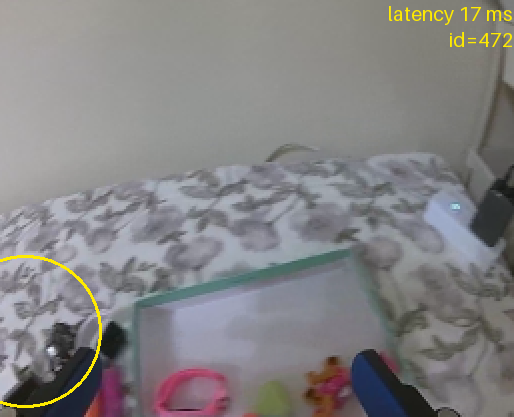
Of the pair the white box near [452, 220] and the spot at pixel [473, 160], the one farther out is the spot at pixel [473, 160].
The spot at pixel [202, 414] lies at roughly 0.21 m from the camera.
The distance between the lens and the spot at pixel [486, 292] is 0.28 m.
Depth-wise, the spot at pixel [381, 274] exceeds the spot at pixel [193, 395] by 0.08 m.
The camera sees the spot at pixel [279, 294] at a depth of 0.30 m.
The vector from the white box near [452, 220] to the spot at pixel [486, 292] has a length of 0.10 m.
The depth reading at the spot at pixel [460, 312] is 0.27 m.
